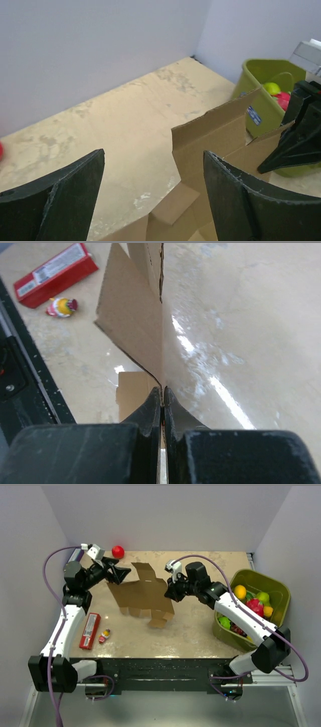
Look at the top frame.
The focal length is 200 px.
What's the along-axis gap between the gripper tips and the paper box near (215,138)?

4.3 cm along the approach axis.

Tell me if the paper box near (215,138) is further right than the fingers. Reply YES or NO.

YES

